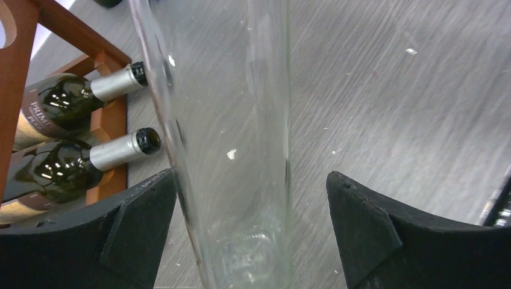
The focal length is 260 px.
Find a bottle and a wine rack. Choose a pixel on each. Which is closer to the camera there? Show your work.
Bottle: at (62, 99), depth: about 30.5 cm
Wine rack: at (21, 12), depth: about 24.8 cm
Compare the depths: 24.8 < 30.5
Answer: wine rack
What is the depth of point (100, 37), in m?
0.331
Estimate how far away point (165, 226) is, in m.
0.130
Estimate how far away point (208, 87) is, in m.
0.299
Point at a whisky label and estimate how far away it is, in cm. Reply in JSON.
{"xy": [31, 205], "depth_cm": 26.7}
